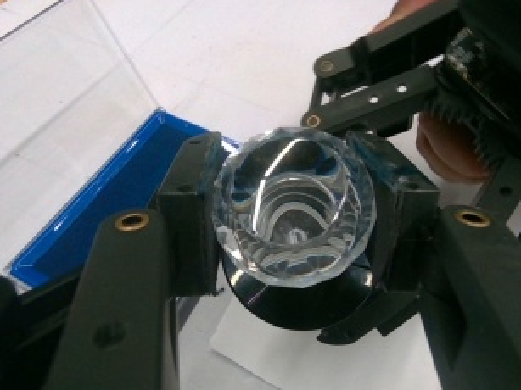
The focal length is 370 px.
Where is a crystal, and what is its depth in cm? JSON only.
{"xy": [292, 206], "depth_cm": 9.2}
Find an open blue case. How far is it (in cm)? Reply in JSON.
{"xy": [109, 194], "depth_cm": 21.4}
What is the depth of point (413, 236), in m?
0.08
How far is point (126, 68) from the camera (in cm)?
23.1
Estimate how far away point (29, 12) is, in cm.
33.6
